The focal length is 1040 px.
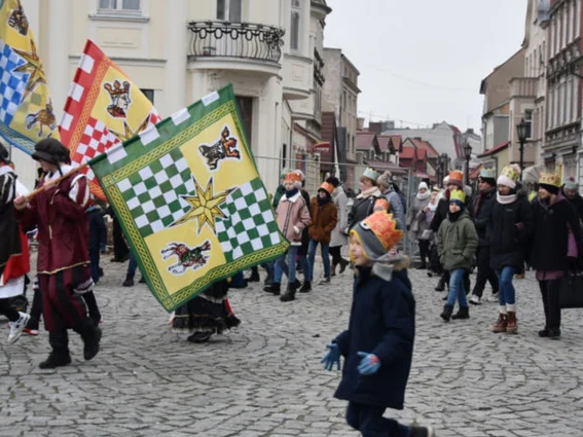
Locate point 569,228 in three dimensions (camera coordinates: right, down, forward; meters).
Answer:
(3.17, 0.12, 11.78)

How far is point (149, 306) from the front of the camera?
43.9 ft

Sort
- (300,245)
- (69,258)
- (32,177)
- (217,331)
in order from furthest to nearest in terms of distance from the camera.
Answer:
(32,177) > (300,245) > (217,331) > (69,258)

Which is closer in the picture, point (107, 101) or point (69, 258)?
point (69, 258)

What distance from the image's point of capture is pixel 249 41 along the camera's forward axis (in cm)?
2707

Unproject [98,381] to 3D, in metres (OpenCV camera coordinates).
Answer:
(-1.53, 1.30, 8.31)

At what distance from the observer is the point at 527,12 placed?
64423mm

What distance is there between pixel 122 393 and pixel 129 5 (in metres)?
20.2

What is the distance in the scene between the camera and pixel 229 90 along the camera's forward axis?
9.62 meters

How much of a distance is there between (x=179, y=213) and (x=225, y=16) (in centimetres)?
1878

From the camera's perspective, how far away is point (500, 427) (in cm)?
702

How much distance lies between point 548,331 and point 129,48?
1764cm

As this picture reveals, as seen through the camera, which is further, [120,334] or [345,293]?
[345,293]

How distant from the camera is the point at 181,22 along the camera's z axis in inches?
1052

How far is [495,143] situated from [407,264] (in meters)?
72.0

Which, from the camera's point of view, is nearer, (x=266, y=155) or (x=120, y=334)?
(x=120, y=334)

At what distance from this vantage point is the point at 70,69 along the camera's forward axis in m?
26.5

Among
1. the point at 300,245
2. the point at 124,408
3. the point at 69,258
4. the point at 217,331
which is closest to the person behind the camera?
the point at 124,408

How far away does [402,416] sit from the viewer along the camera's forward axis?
23.8ft

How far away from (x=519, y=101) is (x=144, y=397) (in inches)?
2212

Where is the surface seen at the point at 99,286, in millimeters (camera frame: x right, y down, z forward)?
(-2891, 1022, 15790)

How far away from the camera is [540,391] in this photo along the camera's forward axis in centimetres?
832

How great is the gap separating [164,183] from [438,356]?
10.1ft
